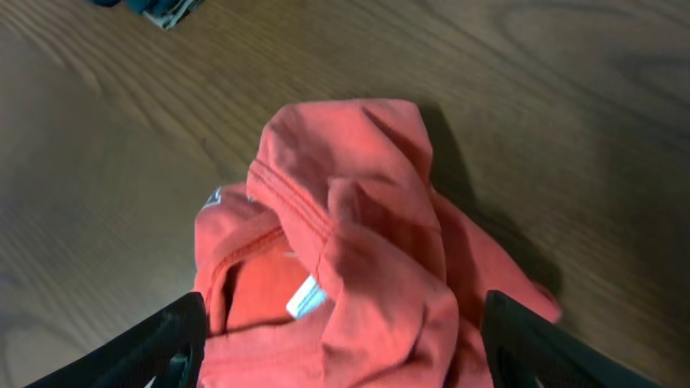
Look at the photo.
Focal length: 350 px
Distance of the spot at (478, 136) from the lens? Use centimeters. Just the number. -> 27.3
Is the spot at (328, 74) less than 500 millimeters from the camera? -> Yes
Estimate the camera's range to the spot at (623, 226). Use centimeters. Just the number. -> 24.1
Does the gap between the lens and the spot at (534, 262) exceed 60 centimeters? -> No
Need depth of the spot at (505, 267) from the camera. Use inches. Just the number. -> 8.2
